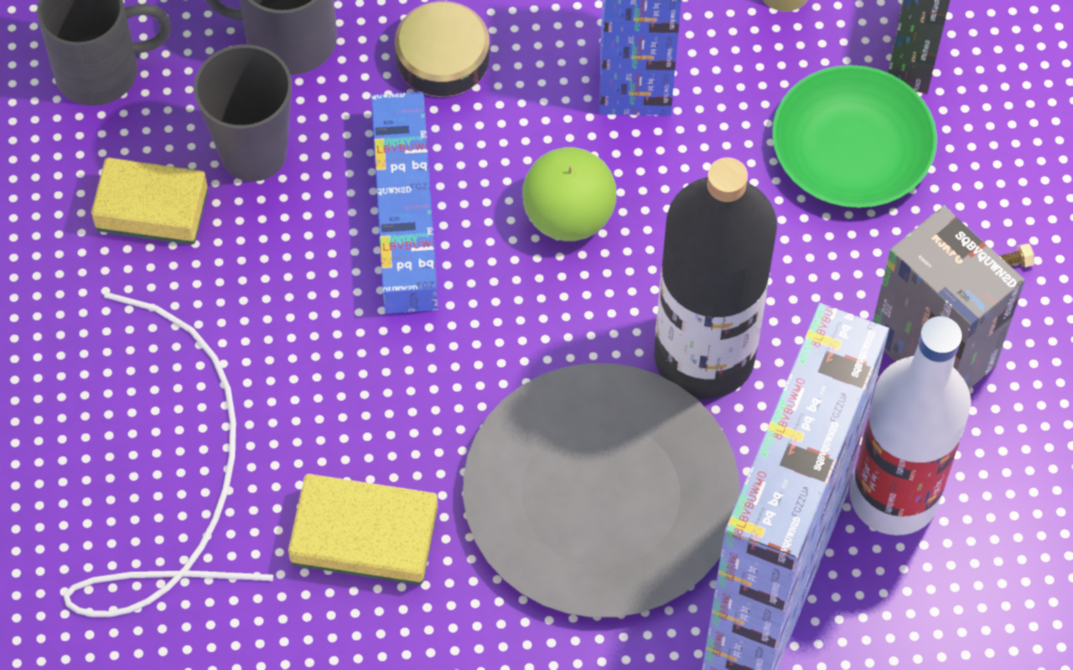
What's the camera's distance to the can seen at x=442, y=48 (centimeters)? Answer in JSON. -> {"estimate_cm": 258}
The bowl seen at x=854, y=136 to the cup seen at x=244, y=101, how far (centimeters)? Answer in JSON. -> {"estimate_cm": 55}
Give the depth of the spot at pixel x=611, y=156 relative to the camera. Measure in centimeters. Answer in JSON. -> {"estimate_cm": 257}
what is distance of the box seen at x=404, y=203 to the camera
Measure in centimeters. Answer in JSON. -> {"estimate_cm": 250}
